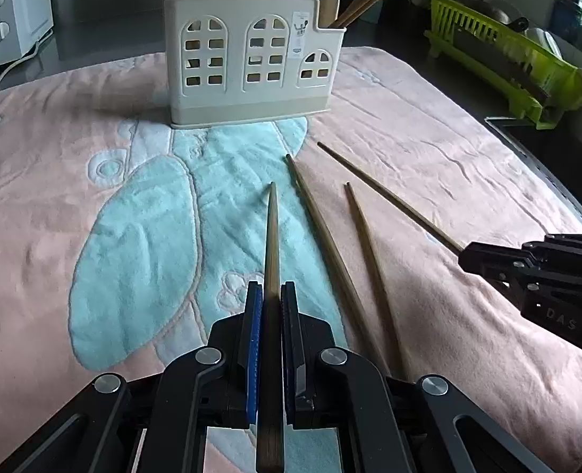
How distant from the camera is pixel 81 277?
0.19 meters

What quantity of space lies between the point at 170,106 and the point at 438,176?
29.6cm

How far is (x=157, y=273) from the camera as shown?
208 mm

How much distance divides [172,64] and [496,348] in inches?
14.64

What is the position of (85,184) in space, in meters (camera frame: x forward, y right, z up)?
(0.247, -0.182, 0.043)

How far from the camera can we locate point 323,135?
340 mm

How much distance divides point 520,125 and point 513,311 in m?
0.53

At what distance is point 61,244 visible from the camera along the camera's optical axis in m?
0.20

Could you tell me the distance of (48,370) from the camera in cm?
14.7

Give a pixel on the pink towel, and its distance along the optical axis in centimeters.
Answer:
(5, 290), 16.9 centimeters

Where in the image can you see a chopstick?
[270, 247]

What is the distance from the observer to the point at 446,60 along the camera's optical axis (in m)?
0.72

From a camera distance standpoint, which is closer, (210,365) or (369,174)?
(210,365)

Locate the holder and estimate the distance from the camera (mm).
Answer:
[252,56], 285 mm

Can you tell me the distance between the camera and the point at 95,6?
666 mm

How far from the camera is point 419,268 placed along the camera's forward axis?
24.5 cm

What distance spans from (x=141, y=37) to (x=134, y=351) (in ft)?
2.13

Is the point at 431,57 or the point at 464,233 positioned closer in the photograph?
the point at 464,233

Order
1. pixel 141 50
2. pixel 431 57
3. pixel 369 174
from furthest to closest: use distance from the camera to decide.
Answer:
1. pixel 431 57
2. pixel 141 50
3. pixel 369 174

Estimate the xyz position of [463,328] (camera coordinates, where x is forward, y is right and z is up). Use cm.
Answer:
(21.4, 12.8, -7.1)
